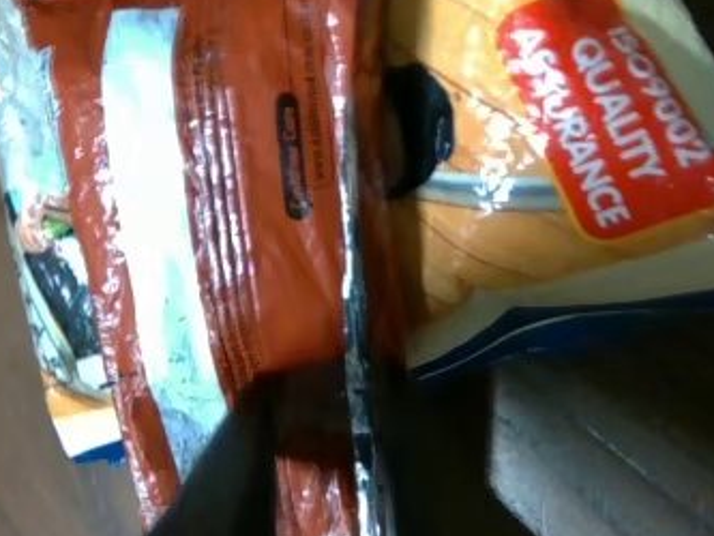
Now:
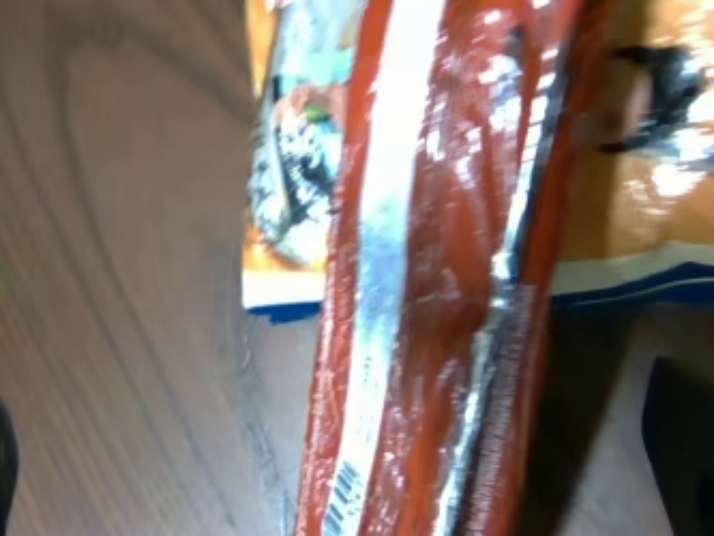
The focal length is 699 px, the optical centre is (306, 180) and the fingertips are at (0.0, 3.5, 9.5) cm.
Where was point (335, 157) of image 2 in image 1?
[81, 277]
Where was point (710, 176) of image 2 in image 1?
[490, 211]
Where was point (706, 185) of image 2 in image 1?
[488, 222]
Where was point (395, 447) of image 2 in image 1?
out of view
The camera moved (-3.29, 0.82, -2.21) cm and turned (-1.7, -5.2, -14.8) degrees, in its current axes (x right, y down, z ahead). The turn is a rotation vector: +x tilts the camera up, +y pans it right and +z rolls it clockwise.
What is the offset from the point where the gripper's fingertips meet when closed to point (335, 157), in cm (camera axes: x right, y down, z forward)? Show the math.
Same point in image 1: (81, 277)
Lens distortion: small
With the camera's turn undone = (81, 277) rotated by (1.7, 5.2, 14.8) degrees = (135, 203)
Parallax in x = 135 - 335 = -200 px
Pixels from centre = 135 - 306 = -171 px
Depth = (focal length · move right - pixels from centre · move ahead) / parallax = (699 · (-3.29) - (-171) · (-2.21)) / (-200) = (-2299.71 - 377.91) / (-200) = -2677.62 / (-200) = 13.4 cm
Right of the camera = (x - centre x) · depth / focal length = (335 - 306) · 13.4 / 699 = 0.6 cm
Down from the camera = (y - centre y) · depth / focal length = (157 - 180) · 13.4 / 699 = -0.4 cm
Offset = (right, down, depth) - fingertips = (0.6, -0.4, 13.4) - (0.0, 3.5, 9.5) = (0.6, -3.9, 3.9) cm
If I closed now, would that point be between the fingertips? no
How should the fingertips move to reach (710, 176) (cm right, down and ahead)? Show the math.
Same point in image 1: (490, 211)
Lens distortion: small
With the camera's turn undone = (490, 211) rotated by (1.7, 5.2, 14.8) degrees = (547, 246)
Parallax in x = 547 - 710 = -163 px
Pixels from centre = 547 - 306 = 241 px
Depth = (focal length · move right - pixels from centre · move ahead) / parallax = (699 · (-3.29) - 241 · (-2.21)) / (-163) = (-2299.71 - (-532.61)) / (-163) = -1767.1 / (-163) = 10.8 cm
Right of the camera = (x - centre x) · depth / focal length = (710 - 306) · 10.8 / 699 = 6.2 cm
Down from the camera = (y - centre y) · depth / focal length = (176 - 180) · 10.8 / 699 = -0.1 cm
Offset = (right, down, depth) - fingertips = (6.2, -0.1, 10.8) - (0.0, 3.5, 9.5) = (6.2, -3.6, 1.3) cm
If I closed now, would that point be between the fingertips? no
